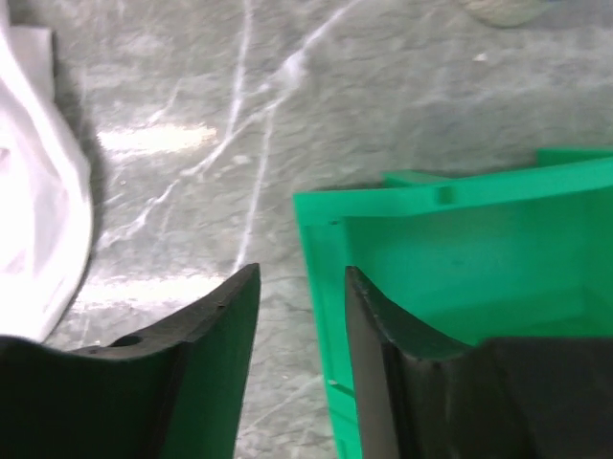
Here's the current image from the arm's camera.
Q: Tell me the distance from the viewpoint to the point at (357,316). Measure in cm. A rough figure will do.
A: 10 cm
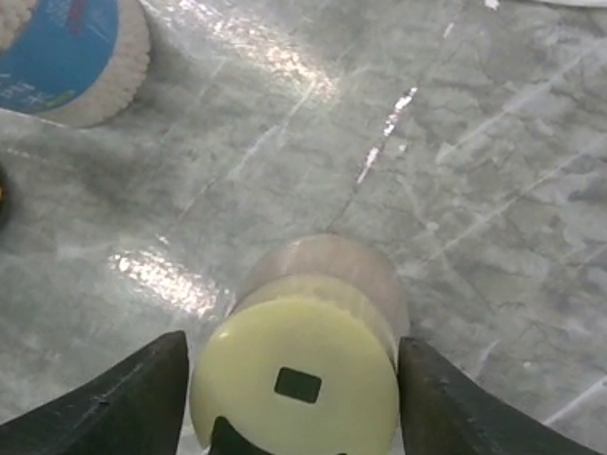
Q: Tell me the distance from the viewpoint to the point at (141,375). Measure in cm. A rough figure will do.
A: 11 cm
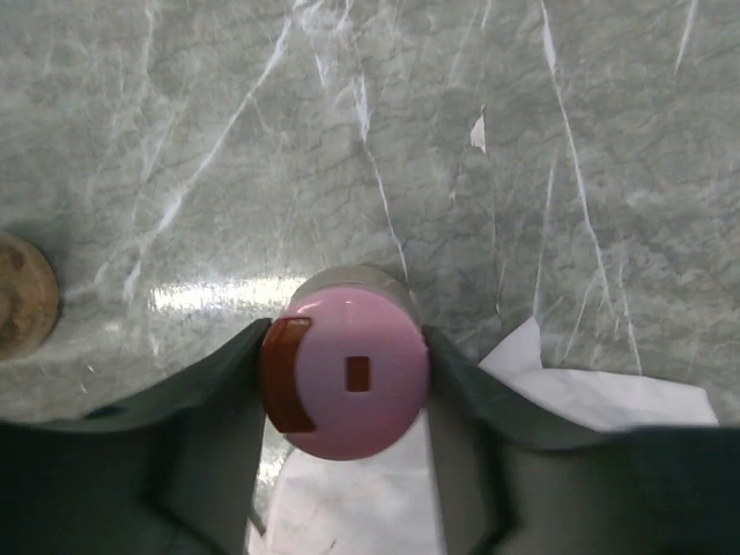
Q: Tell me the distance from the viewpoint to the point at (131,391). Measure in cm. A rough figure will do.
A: 23 cm
